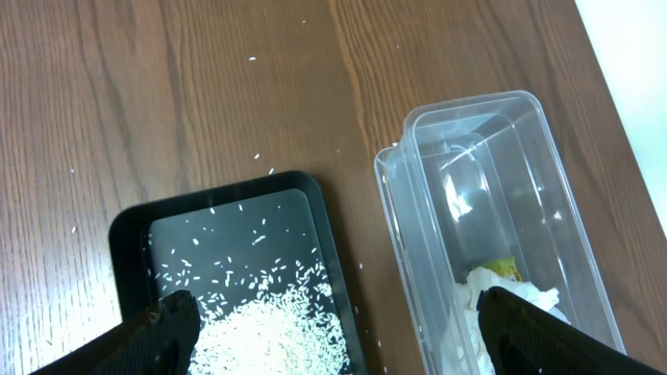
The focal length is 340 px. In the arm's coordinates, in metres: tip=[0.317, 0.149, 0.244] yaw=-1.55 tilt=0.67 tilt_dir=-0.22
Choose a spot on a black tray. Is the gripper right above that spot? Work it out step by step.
Black tray: at (156, 227)
Going straight down, the gripper lands at: (286, 269)
Gap right in the image ≈ -0.126 m
Gap up in the image ≈ 0.038 m
Image right, in the arm's axes = (cos(yaw), sin(yaw)) = (cos(-1.55), sin(-1.55)) = (0.021, -1.000)
Image up, in the arm's axes = (-sin(yaw), cos(yaw)) = (1.000, 0.021)
Move = gap right * image right + gap up * image up = -0.126 * (0.021, -1.000) + 0.038 * (1.000, 0.021) = (0.035, 0.127) m
Goal = tip + move = (0.317, 0.149) + (0.035, 0.127) = (0.352, 0.276) m
Distance to move = sqrt(0.035^2 + 0.127^2) = 0.132 m
Lined up (within 0.02 m)? 0.132 >= 0.02, so no
